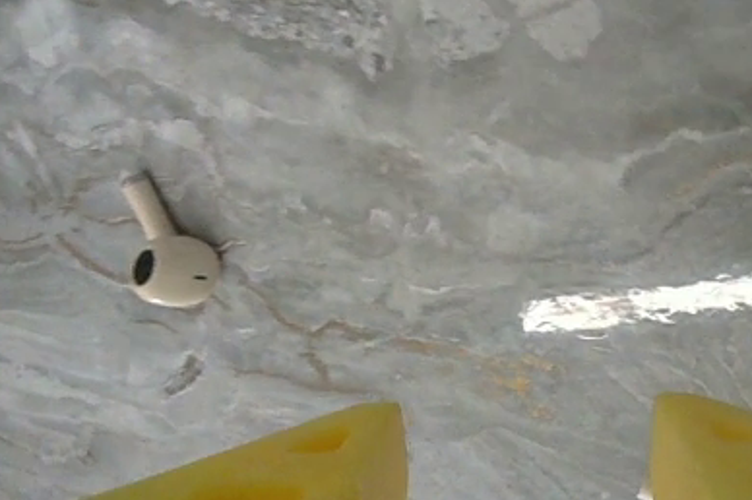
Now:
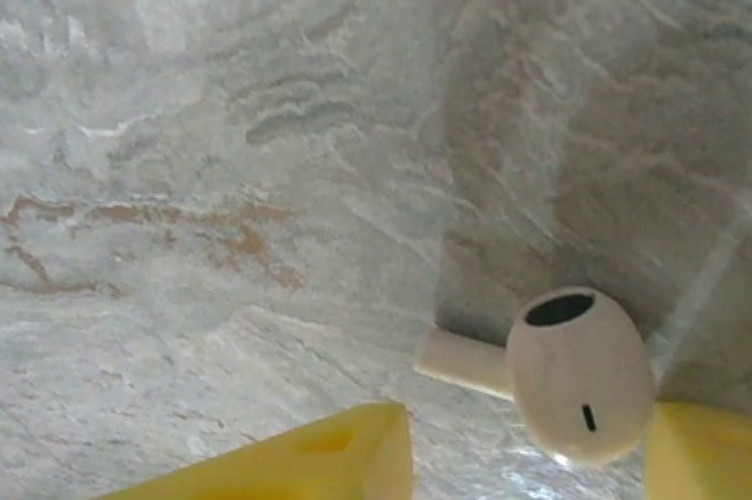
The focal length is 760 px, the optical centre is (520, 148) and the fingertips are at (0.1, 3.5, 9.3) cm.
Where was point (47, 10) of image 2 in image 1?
[416, 209]
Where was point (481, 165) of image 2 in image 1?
[718, 361]
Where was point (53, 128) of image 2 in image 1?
[384, 281]
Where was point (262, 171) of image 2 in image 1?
[546, 336]
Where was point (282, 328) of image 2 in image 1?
[520, 447]
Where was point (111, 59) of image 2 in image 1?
[454, 246]
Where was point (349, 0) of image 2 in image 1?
[651, 246]
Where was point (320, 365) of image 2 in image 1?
[543, 479]
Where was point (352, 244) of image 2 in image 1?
[601, 396]
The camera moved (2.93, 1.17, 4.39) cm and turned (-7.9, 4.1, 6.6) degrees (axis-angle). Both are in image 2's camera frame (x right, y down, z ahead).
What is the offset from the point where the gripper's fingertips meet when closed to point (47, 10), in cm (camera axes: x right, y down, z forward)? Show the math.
Match in image 1: (416, 209)
Lens distortion: small
Without the rotation = (416, 209) rotated by (7.9, -4.1, -6.6) degrees = (362, 119)
Parallax in x = 362 − 47 = 315 px
Pixels from centre = 362 − 520 = -158 px
Depth = (focal length × move right − pixels from centre × move ahead) / parallax = (760 × 2.93 − (-158) × 4.39) / 315 = (2226.8 − (-693.62)) / 315 = 2920.42 / 315 = 9.3 cm
Right of the camera = (x − centre x) × depth / focal length = (47 − 520) × 9.3 / 760 = -5.8 cm
Down from the camera = (y − centre y) × depth / focal length = (10 − 148) × 9.3 / 760 = -1.7 cm
From the fingertips = (right, down, depth) − fingertips = (-5.8, -1.7, 9.3) − (0.1, 3.5, 9.3) = (-5.9, -5.2, 0.0) cm
Is that point where the fingertips would close? no
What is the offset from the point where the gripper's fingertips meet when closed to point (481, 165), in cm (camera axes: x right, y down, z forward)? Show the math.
Match in image 1: (718, 361)
Lens distortion: small
Without the rotation = (718, 361) rotated by (7.9, -4.1, -6.6) degrees = (673, 229)
Parallax in x = 673 − 481 = 192 px
Pixels from centre = 673 − 520 = 153 px
Depth = (focal length × move right − pixels from centre × move ahead) / parallax = (760 × 2.93 − 153 × 4.39) / 192 = (2226.8 − 671.67) / 192 = 1555.13 / 192 = 8.1 cm
Right of the camera = (x − centre x) × depth / focal length = (481 − 520) × 8.1 / 760 = -0.4 cm
Down from the camera = (y − centre y) × depth / focal length = (165 − 148) × 8.1 / 760 = 0.2 cm
From the fingertips = (right, down, depth) − fingertips = (-0.4, 0.2, 8.1) − (0.1, 3.5, 9.3) = (-0.5, -3.3, -1.2) cm
Is that point where the fingertips would close? no
